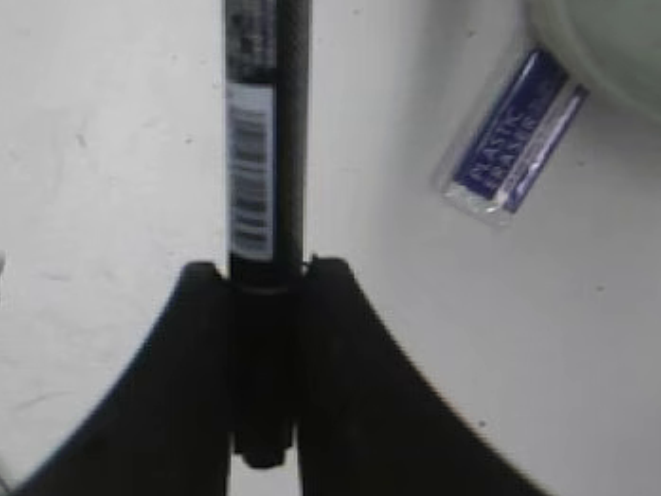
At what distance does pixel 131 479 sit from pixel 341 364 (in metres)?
0.03

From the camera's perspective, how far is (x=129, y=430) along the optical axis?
0.08 metres

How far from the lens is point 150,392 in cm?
8.7

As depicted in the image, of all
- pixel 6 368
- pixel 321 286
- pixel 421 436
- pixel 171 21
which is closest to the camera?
pixel 421 436

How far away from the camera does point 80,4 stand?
253 mm

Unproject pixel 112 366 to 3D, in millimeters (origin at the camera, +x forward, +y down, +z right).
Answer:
(285, 36, -66)

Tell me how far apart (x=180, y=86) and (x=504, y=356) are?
0.409 ft

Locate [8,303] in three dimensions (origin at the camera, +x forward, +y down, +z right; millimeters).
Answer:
(279, 17, -97)

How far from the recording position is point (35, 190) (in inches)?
10.60

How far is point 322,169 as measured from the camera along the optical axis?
268 millimetres

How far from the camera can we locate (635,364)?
0.938 feet

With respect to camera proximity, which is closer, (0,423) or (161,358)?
(161,358)

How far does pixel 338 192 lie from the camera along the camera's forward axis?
270 mm

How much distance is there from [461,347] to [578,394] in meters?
0.04

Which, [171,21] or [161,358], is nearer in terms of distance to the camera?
[161,358]

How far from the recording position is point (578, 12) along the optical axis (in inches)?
10.01

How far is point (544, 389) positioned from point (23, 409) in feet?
0.52

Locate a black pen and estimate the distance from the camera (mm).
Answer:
(258,4), 92 mm
